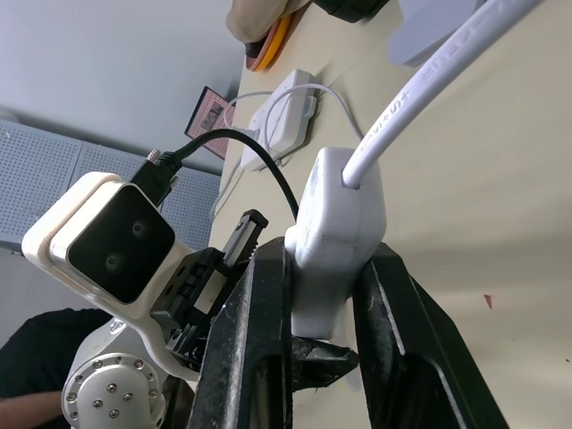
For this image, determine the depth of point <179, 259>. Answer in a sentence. Relative to the camera, point <179, 259> sits at a depth of 0.176 meters.
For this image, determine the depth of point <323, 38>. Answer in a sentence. Relative to the camera, point <323, 38> sits at a depth of 0.438 meters.
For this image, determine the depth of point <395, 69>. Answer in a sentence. Relative to the camera, point <395, 69> sits at a depth of 0.276 meters.
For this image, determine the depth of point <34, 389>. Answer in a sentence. Relative to the camera, point <34, 389> sits at a depth of 0.889 meters.
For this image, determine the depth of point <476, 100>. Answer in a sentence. Relative to the camera, point <476, 100> sits at a depth of 0.200 meters.
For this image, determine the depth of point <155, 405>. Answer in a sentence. Relative to the camera, point <155, 405> sits at a depth of 0.223 meters.
